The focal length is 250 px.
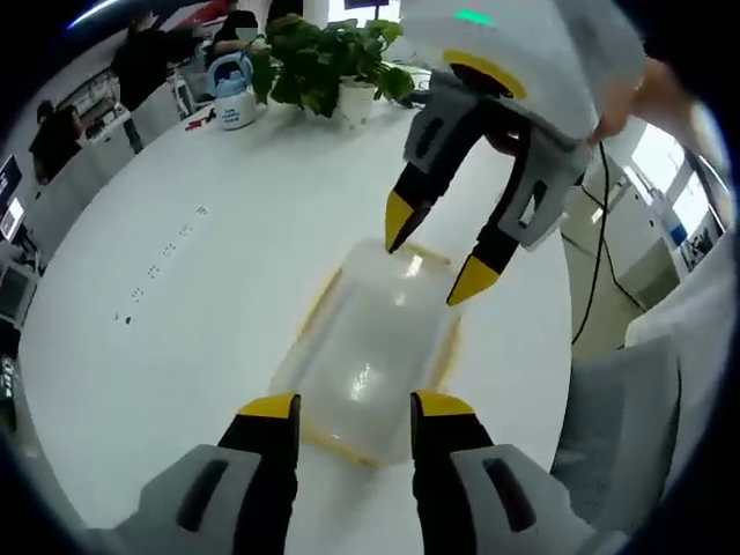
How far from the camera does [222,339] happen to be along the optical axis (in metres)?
0.226

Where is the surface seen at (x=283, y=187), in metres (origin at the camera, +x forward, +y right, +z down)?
(0.352, -0.127, -0.145)

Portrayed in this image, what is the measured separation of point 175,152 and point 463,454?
2.537 feet

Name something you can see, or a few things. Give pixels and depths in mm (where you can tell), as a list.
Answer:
- clear plastic food container [376,360]
- blue-and-white jug [232,93]: 397 mm
- white table [174,324]: 226 mm
- potted plant [330,64]

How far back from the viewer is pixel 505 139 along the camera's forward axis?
0.104 metres

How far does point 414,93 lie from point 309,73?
1.309 ft

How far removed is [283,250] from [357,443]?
0.761 feet

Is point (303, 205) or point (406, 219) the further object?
point (303, 205)

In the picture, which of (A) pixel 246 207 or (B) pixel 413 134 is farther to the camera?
(A) pixel 246 207

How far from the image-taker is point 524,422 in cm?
19.7

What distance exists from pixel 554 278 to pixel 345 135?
19.06 inches

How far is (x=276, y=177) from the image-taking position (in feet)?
1.200

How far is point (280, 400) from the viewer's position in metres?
0.092

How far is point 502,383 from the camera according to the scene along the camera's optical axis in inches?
8.74

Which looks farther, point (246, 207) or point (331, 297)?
point (246, 207)

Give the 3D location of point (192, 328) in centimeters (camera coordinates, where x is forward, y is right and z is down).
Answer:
(22.7, -19.8, 5.6)

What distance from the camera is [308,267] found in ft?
0.917

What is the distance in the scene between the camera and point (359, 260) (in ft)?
0.952
